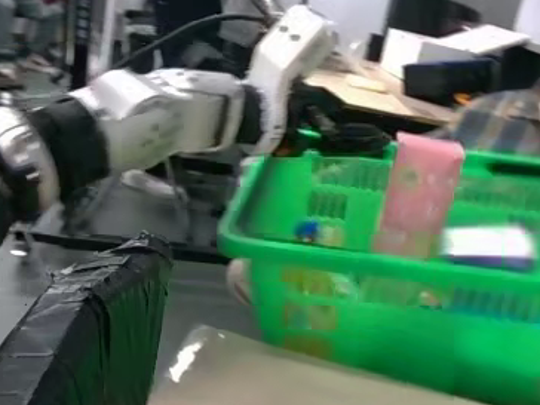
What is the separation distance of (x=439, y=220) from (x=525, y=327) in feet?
0.41

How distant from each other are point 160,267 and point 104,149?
29.9cm

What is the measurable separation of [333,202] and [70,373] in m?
0.62

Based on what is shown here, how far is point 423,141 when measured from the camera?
52.9 centimetres

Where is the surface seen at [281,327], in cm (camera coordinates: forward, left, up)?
(55.1, -1.1, -11.7)

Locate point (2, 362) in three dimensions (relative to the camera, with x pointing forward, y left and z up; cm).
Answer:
(6.5, 2.9, -1.7)

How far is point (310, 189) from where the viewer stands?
0.67 meters

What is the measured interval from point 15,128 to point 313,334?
321 mm

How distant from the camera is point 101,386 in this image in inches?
2.85

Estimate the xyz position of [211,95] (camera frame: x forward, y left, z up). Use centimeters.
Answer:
(43.4, 4.2, 7.8)

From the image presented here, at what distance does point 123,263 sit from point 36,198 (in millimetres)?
284

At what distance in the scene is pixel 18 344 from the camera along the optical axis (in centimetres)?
6.7

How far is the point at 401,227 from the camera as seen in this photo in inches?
21.99

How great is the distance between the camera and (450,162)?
1.723 feet

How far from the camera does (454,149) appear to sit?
1.737 ft

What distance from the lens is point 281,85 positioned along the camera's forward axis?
489 mm

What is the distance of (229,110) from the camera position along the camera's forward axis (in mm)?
452
